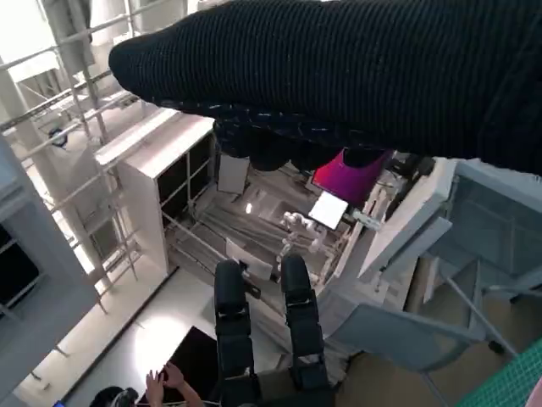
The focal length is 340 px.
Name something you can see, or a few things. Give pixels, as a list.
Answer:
- glove (356,76)

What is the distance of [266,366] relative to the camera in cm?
406.7

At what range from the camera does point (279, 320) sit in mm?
4206
